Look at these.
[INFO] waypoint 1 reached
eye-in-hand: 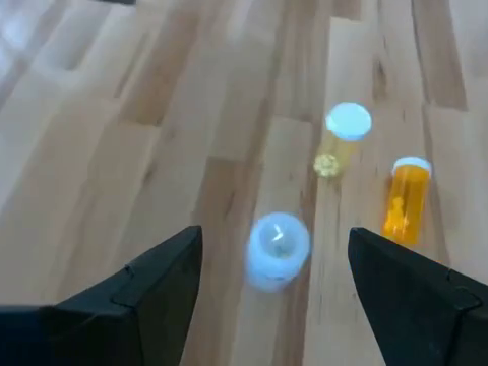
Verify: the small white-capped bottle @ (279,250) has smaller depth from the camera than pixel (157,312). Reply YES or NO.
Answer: NO
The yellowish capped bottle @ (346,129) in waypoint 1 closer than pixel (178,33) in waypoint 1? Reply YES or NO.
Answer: YES
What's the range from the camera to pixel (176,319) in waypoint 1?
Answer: 78 millimeters
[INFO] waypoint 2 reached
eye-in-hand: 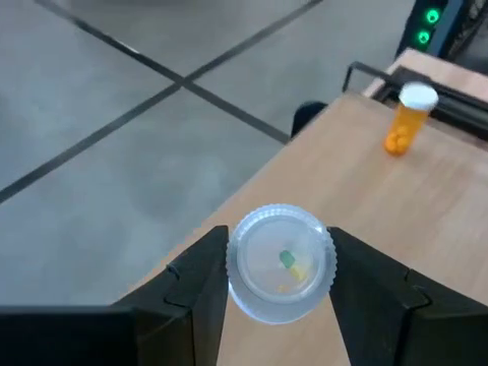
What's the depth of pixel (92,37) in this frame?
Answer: 2351 millimeters
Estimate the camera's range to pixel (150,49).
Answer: 2211 millimeters
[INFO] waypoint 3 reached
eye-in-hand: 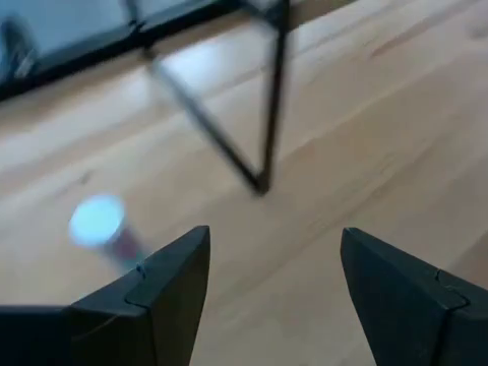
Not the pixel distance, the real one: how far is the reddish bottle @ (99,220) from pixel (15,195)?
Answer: 122 millimeters
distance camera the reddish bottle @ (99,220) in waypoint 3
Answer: 168 millimeters
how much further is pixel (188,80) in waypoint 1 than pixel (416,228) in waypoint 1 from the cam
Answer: 68 millimeters
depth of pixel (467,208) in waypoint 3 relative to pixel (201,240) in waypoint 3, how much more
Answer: 148 millimeters
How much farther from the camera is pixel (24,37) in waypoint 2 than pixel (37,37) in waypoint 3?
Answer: 2030 millimeters
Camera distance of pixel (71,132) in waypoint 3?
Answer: 273 millimeters
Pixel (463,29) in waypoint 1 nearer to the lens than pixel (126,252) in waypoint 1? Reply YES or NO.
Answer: NO
